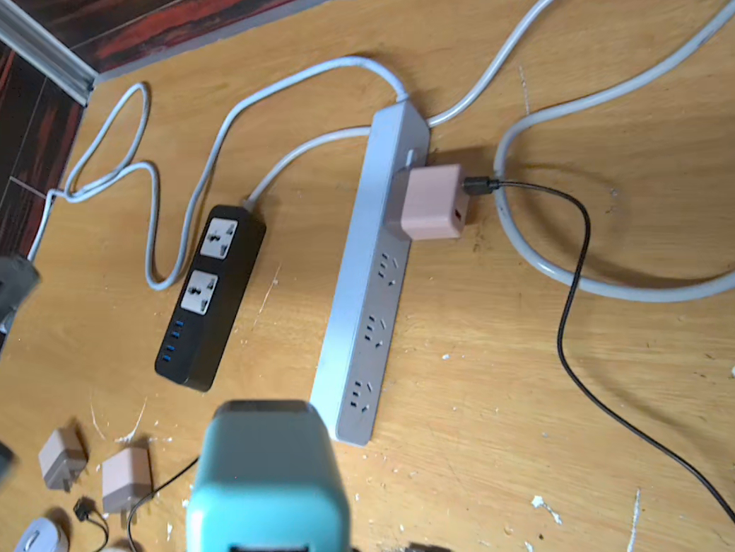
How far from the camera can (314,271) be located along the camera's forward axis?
40.0 centimetres

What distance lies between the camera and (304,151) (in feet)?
1.476

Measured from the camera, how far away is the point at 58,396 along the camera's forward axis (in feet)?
1.590

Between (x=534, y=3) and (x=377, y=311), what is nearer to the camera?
(x=377, y=311)

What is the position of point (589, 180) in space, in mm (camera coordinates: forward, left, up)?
(340, -130, 53)

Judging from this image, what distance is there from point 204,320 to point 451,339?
201mm

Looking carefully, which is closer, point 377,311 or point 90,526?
point 377,311

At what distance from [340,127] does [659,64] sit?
219 mm

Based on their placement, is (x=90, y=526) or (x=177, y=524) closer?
(x=177, y=524)

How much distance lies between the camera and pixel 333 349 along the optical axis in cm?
31.7

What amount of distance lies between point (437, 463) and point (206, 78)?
484 millimetres

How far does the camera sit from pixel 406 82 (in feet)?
1.406

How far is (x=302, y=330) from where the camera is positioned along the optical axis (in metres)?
0.384

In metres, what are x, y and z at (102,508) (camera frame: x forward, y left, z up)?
(0.404, 0.256, -0.211)

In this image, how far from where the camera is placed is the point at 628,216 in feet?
1.062

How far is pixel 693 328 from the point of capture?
0.959 ft

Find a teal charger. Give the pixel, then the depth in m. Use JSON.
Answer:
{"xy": [268, 519], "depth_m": 0.070}

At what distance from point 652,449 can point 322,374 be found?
175 millimetres
